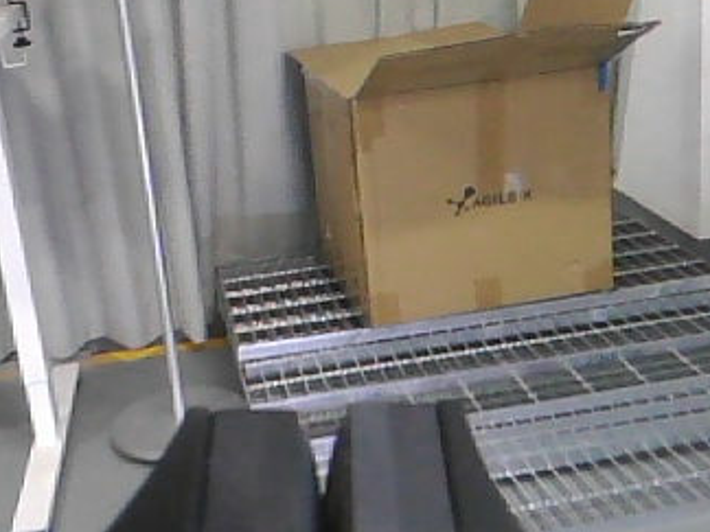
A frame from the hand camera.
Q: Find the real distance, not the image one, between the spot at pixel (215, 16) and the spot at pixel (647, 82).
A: About 109 centimetres apart.
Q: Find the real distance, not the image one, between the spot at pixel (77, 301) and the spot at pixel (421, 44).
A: About 98 centimetres apart.
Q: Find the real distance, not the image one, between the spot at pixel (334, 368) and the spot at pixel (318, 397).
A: About 11 centimetres apart.
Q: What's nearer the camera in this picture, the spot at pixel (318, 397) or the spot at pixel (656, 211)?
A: The spot at pixel (318, 397) is closest.
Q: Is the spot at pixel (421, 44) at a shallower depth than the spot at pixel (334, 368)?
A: No.
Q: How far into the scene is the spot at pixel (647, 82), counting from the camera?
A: I'd estimate 270 centimetres.
